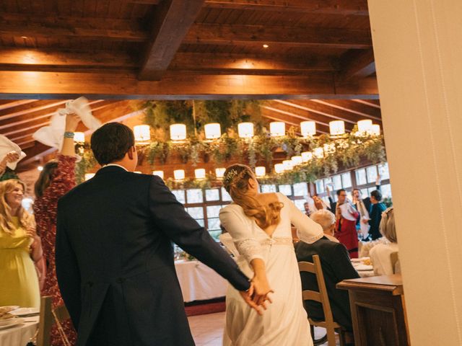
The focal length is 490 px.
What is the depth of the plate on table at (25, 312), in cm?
278.1
